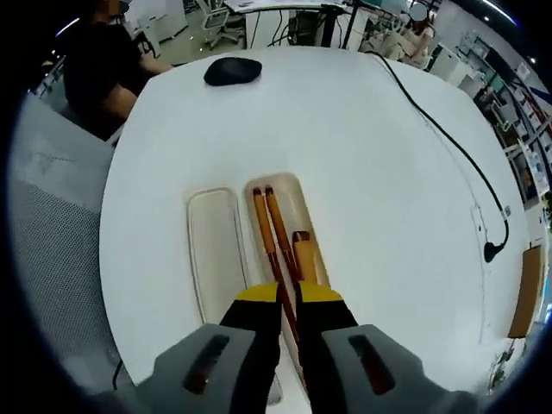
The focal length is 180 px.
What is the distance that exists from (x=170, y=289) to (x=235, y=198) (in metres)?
0.118

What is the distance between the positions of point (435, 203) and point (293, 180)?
0.193 metres

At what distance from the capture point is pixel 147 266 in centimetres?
14.6

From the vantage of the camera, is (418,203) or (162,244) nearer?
(162,244)

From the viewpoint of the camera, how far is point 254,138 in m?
0.204

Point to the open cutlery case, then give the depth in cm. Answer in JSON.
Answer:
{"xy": [290, 203], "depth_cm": 16.8}

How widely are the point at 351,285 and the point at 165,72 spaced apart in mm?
537

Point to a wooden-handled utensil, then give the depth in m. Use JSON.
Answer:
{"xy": [303, 254], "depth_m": 0.151}

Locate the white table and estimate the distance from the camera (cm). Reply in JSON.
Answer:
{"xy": [362, 147], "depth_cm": 20.6}

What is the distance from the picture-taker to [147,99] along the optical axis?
24.5cm

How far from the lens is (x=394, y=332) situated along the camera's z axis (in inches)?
5.05

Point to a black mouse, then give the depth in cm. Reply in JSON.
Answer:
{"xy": [233, 71], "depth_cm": 23.1}

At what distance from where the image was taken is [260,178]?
0.606 feet

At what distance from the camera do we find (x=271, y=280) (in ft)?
0.487

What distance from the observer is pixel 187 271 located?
0.148 meters

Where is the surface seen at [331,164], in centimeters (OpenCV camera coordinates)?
(5.1, -4.0, 19.4)

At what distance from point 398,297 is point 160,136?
36.1 centimetres

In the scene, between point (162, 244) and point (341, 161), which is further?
point (341, 161)

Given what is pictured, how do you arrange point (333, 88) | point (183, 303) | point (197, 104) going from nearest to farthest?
point (183, 303)
point (197, 104)
point (333, 88)

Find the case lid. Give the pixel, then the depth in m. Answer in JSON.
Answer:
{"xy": [214, 246], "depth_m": 0.159}

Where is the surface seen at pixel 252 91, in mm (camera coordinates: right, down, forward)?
(-50, -164, 237)

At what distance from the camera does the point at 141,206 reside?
169 millimetres
